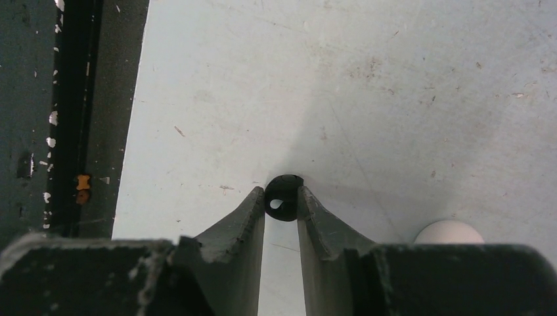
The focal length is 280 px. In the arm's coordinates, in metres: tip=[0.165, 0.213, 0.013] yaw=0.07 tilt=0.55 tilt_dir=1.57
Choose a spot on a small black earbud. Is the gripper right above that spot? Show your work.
Small black earbud: pixel (284, 192)
Where the gripper would land: (279, 188)
Offset right in the image ≈ 0.003 m
Offset up in the image ≈ -0.002 m
Image right, in the arm's axes = (cos(yaw), sin(yaw)) = (cos(0.07), sin(0.07)) = (0.998, 0.070)
Image up, in the arm's axes = (-sin(yaw), cos(yaw)) = (-0.070, 0.998)
Move = offset right · image right + offset up · image up = 0.003 · (0.998, 0.070) + (-0.002) · (-0.070, 0.998) = (0.003, -0.002) m
Goal = tip + move = (0.165, 0.213) + (0.003, -0.002) = (0.168, 0.211) m
Length of the move = √(0.003² + (-0.002)²) = 0.004 m
Lined up (within 0.02 m)? 0.004 < 0.02, so yes
